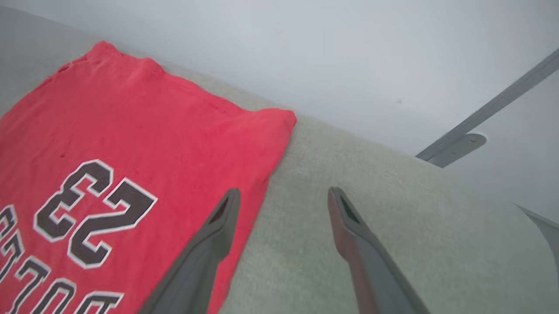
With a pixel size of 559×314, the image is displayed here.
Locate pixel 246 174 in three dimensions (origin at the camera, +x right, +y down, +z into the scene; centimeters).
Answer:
(-3.8, 2.2, 25.8)

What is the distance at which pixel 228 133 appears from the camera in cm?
28.3

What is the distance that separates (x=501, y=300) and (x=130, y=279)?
1.276 ft

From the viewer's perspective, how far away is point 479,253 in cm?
24.2

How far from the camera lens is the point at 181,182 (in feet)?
0.82

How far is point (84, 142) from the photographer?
255 mm

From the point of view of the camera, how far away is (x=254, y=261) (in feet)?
0.72

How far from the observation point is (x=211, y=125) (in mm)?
289

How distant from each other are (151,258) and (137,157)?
120 millimetres

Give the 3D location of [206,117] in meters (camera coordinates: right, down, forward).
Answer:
(-0.100, -0.052, 0.296)

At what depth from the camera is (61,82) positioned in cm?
30.0

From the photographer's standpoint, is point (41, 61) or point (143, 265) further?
point (41, 61)

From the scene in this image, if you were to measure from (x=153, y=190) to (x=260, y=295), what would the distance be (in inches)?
6.31

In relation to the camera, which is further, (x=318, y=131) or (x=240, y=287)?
(x=318, y=131)

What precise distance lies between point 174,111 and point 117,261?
0.19m

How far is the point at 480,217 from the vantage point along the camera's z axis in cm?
25.8

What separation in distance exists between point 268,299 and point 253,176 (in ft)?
0.42

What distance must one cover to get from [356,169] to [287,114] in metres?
0.12

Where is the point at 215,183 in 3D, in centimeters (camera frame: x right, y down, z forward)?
(-7.4, 3.3, 25.3)

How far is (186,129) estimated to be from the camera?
0.932ft
